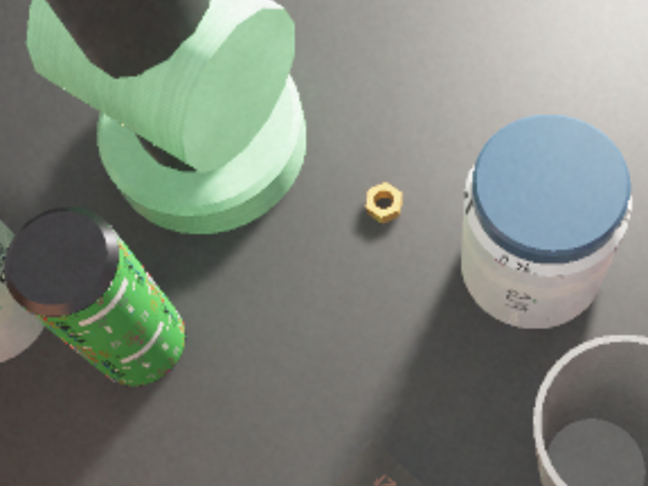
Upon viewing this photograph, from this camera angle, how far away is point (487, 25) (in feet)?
2.06

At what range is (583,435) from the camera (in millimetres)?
521

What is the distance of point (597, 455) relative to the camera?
0.52 metres

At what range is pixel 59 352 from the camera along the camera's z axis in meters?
0.57

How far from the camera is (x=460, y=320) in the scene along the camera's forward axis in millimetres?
556

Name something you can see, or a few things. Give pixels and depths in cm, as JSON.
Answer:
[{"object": "cup", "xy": [628, 433], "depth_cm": 51.8}, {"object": "jar", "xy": [543, 219], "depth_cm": 45.6}, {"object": "can", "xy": [93, 295], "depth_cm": 44.2}]
